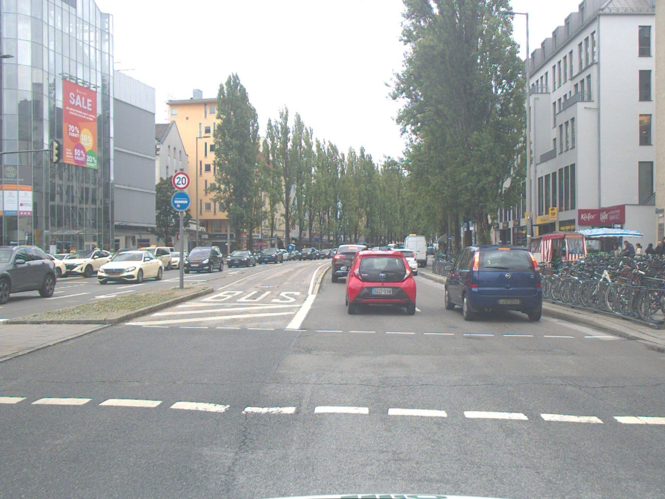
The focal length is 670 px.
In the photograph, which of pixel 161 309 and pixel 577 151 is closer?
pixel 161 309

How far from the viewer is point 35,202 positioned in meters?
54.3

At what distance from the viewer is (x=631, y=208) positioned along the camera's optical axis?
4801 centimetres

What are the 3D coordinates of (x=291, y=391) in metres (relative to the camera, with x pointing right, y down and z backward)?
(-0.44, 1.46, -7.30)

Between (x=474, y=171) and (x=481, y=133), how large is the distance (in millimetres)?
3859

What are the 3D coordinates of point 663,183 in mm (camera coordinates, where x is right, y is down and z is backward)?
(21361, -4046, -42498)

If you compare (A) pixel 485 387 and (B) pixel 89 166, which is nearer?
(A) pixel 485 387

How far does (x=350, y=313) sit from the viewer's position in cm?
1585

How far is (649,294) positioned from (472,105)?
123 feet

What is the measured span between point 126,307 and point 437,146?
38.9 m

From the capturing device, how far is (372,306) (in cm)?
1570

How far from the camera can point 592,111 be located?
5254cm

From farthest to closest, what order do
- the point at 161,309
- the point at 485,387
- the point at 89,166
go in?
the point at 89,166 > the point at 161,309 > the point at 485,387

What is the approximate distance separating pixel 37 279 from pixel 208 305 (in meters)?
7.22

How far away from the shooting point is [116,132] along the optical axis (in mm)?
75786

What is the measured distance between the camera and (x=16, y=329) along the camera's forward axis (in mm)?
13090

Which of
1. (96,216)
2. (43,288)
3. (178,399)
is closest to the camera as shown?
(178,399)

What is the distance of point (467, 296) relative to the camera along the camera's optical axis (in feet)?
47.6

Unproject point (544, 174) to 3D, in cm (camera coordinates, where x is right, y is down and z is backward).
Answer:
(2005, -677, -6281)

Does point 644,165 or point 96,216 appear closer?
point 644,165

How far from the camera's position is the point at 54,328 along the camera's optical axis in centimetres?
1321

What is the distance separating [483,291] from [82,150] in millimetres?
53452

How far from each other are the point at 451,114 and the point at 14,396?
43708 millimetres
